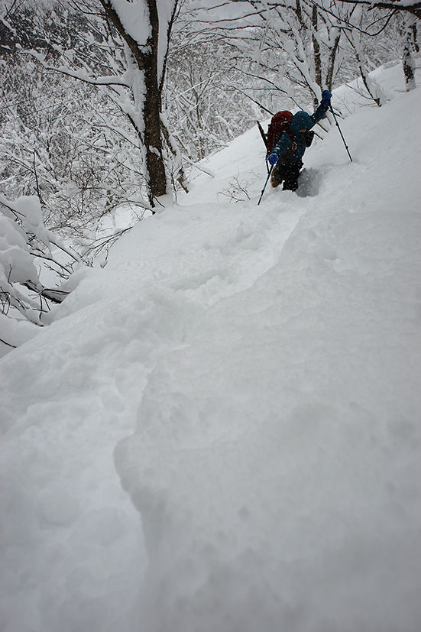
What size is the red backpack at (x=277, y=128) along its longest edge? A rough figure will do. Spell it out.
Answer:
two feet
